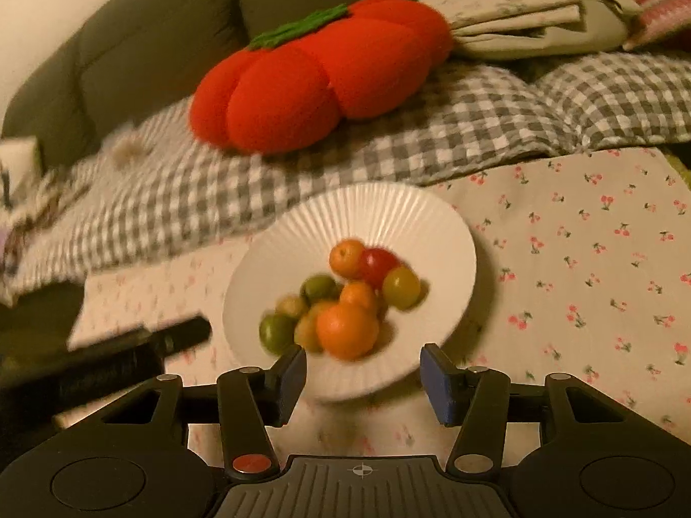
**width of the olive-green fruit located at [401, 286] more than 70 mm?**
no

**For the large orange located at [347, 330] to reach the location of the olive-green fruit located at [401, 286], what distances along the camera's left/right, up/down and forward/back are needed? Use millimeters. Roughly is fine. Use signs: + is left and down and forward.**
(-38, -27, 28)

